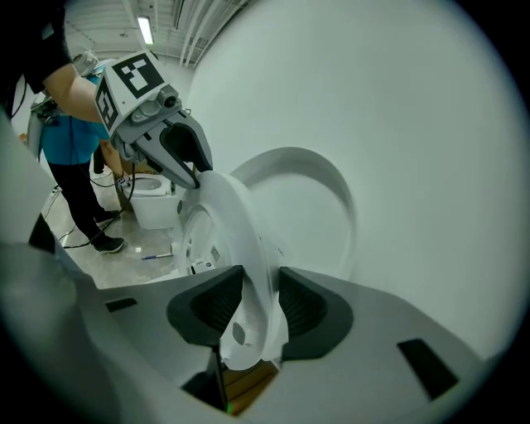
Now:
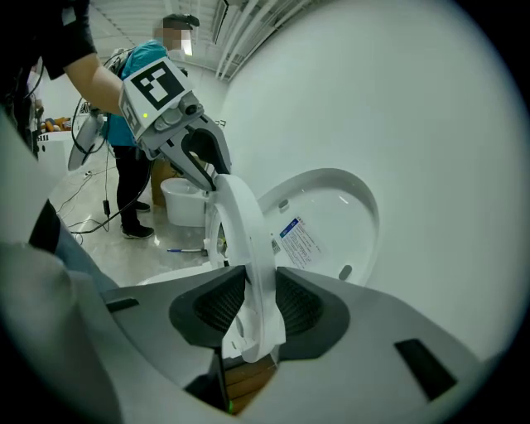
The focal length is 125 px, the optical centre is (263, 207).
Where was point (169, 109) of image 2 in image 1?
moved
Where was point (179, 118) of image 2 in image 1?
moved
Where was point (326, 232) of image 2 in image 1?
[292, 230]
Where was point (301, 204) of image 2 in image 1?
[261, 197]
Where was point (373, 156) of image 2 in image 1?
[347, 128]
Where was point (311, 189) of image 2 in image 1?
[271, 177]
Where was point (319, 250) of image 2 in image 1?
[285, 252]
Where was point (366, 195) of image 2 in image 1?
[339, 184]
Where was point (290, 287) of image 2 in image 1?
on the gripper
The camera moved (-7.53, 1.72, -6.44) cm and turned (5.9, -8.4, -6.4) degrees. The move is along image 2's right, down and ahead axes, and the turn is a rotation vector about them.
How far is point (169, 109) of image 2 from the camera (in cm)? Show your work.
Match in image 1: it moved, so can't triangulate
Estimated depth ≈ 11.4 cm
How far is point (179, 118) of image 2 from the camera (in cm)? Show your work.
Match in image 1: it moved, so can't triangulate
Estimated depth ≈ 12.6 cm
